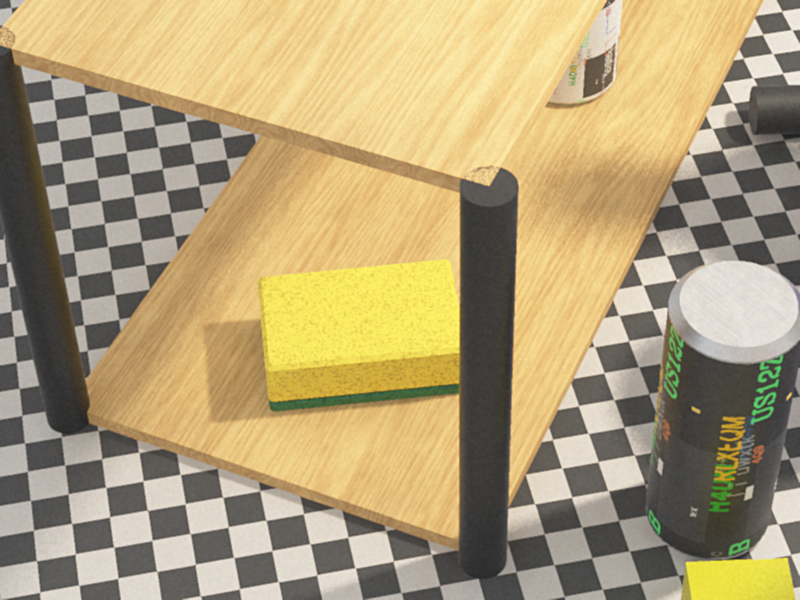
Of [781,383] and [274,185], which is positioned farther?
[274,185]

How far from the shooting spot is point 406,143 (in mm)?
710

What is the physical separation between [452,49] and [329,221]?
252mm

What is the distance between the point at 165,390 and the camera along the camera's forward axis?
91.2 centimetres

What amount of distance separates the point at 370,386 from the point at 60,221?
7.95 inches

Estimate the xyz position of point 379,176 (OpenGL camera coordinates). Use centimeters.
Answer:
(-1.0, 6.2, -100.6)

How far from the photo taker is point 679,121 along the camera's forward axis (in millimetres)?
1029

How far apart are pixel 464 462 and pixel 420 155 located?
0.147 m

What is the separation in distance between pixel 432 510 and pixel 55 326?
7.04 inches

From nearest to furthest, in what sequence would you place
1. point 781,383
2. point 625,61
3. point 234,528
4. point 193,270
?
1. point 781,383
2. point 234,528
3. point 193,270
4. point 625,61

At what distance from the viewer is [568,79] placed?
3.353ft

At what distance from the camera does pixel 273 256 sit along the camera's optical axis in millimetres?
969

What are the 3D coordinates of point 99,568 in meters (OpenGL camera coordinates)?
(-0.128, -0.114, -0.855)

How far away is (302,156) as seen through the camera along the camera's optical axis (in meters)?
1.017

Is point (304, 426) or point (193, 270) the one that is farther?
point (193, 270)

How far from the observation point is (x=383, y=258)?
967mm

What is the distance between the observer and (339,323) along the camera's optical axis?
0.897 metres
